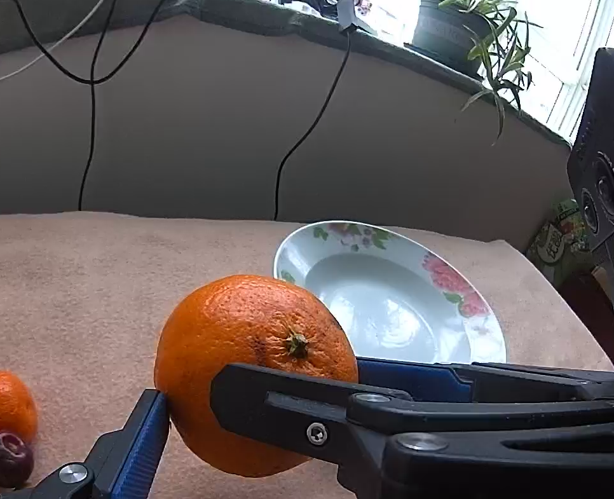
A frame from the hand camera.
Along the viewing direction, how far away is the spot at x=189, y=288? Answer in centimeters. 24.7 cm from the camera.
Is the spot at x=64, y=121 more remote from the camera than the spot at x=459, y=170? nope
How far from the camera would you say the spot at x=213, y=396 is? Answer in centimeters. 9.6 cm, roughly.
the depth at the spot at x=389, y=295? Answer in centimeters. Its depth is about 30.5 cm.
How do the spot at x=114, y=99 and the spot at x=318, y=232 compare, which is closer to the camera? Pretty sure it's the spot at x=318, y=232.
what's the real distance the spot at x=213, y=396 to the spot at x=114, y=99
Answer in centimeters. ~36.4 cm
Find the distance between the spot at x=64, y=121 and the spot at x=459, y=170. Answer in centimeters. Just about 56.9 cm.
